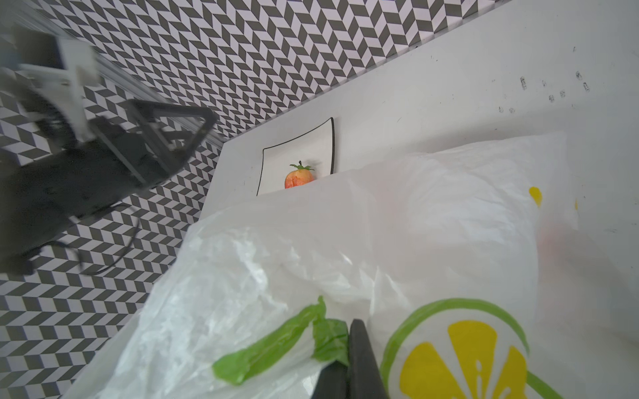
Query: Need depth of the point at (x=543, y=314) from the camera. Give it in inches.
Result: Looks like 8.3 inches.
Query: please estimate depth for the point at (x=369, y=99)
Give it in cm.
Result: The camera is 44.0 centimeters from the point at (x=369, y=99).
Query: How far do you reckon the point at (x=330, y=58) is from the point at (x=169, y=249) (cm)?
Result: My estimate is 66.8 centimeters.
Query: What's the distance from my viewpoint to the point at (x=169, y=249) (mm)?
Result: Somewhere near 664 millimeters.
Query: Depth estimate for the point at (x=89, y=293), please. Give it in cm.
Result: Around 52.0 centimeters.
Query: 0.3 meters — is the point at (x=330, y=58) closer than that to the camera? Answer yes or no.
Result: No
